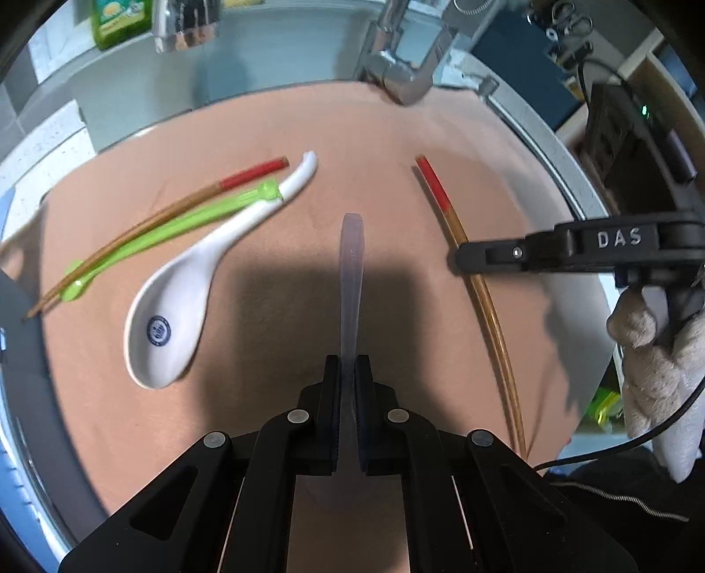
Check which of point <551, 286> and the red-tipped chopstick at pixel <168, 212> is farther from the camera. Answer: point <551, 286>
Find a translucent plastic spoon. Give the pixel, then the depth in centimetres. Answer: <351, 282>, 15 centimeters
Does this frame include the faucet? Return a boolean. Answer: true
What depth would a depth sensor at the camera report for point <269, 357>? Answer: 13 centimeters
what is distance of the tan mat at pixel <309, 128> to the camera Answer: 18 centimeters
